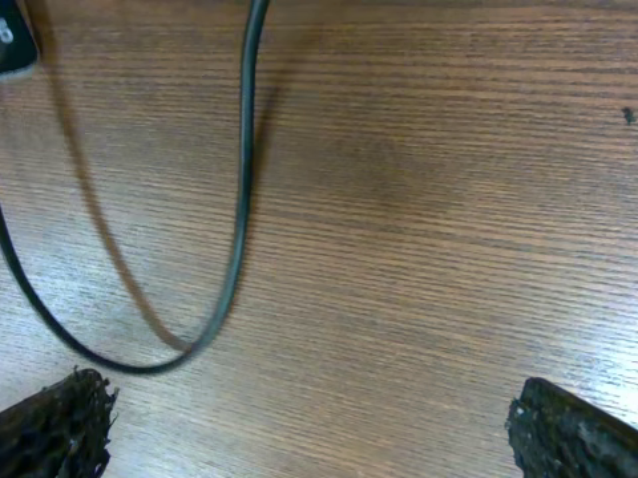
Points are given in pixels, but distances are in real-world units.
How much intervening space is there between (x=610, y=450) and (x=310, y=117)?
0.12 m

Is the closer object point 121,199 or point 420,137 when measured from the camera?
point 420,137

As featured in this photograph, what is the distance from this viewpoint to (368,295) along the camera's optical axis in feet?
0.52

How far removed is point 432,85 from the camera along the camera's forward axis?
0.13m

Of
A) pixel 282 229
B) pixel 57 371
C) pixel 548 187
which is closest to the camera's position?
pixel 548 187

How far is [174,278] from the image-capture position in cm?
17.9

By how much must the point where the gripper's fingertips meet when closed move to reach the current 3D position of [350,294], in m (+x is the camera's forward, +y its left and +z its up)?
(0.064, -0.012, 0.014)

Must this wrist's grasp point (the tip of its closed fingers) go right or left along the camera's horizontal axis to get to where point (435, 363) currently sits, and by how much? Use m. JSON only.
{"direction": "right", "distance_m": 0.043}

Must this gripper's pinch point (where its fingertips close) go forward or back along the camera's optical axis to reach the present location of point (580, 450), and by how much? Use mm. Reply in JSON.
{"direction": "back", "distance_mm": 21}

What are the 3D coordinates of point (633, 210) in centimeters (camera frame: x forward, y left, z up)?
(12.6, -9.2, 0.8)

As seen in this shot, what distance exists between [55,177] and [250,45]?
0.349 ft

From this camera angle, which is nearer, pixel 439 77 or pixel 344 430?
pixel 439 77

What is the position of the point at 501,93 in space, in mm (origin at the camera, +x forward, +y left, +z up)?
(128, -54, 43)

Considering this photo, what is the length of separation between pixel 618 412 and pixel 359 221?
107 mm

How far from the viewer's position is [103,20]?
159mm

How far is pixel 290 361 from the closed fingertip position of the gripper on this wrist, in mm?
81

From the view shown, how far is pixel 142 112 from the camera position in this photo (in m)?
0.16

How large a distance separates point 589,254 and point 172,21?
15.9cm

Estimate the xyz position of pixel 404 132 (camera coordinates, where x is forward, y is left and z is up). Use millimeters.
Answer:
(139, -27, 34)

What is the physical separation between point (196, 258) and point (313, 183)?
2.32 inches

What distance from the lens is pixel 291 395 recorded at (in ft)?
0.58

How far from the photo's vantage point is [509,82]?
127mm

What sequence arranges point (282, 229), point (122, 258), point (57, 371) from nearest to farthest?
point (282, 229) < point (122, 258) < point (57, 371)

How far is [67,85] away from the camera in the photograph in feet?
0.56

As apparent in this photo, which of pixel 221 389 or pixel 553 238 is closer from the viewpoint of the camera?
pixel 553 238

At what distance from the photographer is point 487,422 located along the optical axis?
157 mm

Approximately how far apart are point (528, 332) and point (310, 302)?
7.6 cm
